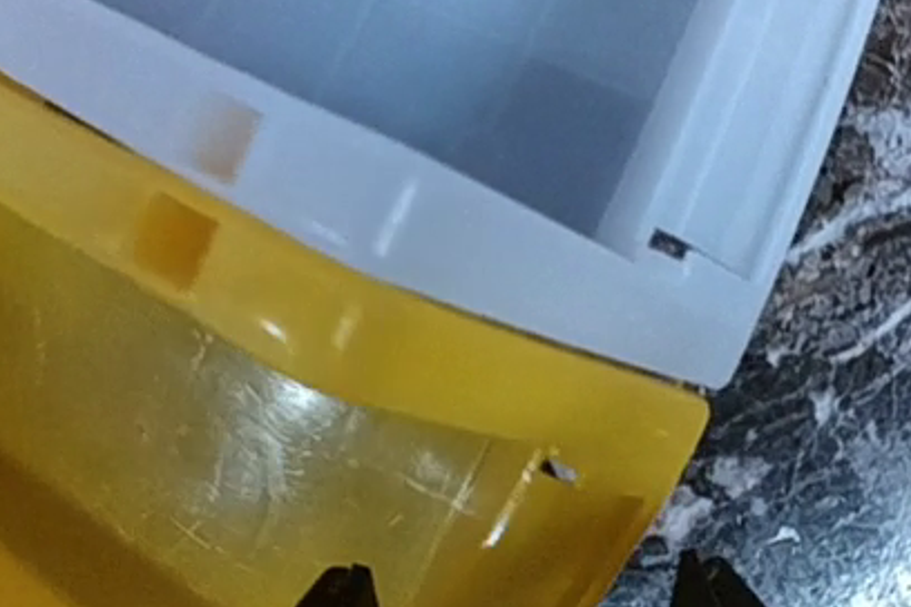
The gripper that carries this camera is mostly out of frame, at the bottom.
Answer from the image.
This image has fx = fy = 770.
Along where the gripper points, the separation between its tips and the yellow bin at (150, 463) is 0.04 meters.
